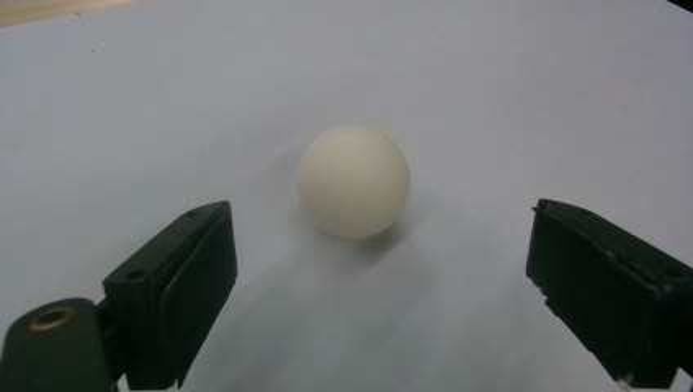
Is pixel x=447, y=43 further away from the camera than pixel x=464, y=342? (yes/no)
Yes
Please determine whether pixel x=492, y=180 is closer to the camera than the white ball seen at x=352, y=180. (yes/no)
No
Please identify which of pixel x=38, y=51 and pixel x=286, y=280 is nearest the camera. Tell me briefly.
Pixel x=286, y=280 is nearer the lens.
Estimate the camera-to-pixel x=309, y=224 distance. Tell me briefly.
About 13.6 cm.
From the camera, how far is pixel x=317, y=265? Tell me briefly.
Close to 12.7 cm.
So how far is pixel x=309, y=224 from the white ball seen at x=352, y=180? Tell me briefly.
3.5 cm
